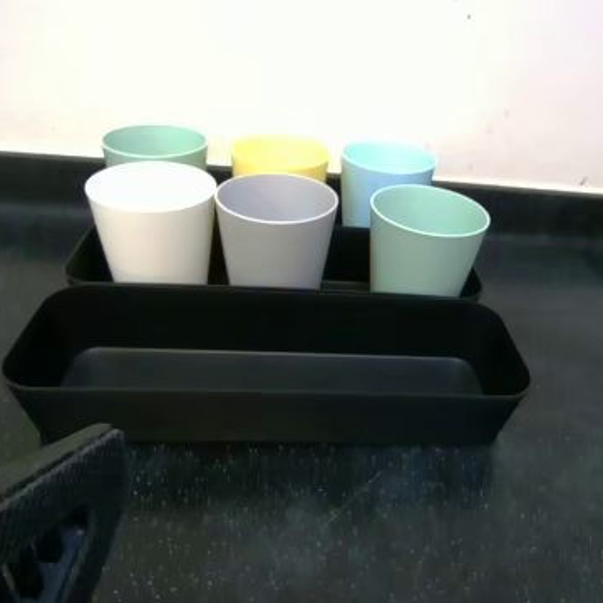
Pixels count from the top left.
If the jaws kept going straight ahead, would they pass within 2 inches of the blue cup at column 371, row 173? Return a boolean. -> True
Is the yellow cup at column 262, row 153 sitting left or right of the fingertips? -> Left.
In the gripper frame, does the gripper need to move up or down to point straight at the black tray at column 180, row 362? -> Down.
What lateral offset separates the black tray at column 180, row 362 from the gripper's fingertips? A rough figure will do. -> Left by 5 inches.
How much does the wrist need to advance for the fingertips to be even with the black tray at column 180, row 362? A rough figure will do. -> About 8 inches.
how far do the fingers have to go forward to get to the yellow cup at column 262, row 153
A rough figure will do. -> About 15 inches.
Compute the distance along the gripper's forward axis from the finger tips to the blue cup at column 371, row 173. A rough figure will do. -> About 14 inches.
